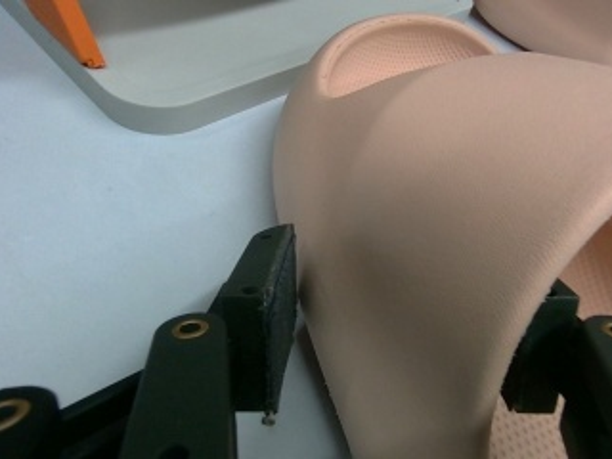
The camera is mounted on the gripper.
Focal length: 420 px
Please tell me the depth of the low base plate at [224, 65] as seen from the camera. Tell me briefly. From the lens, the low base plate at [224, 65] is about 0.171 meters away.
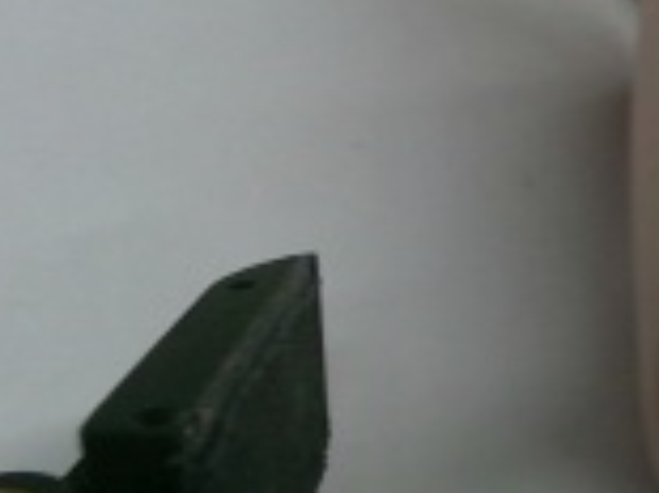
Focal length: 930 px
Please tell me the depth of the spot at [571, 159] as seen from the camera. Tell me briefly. From the lens, the spot at [571, 159] is about 0.177 meters away.
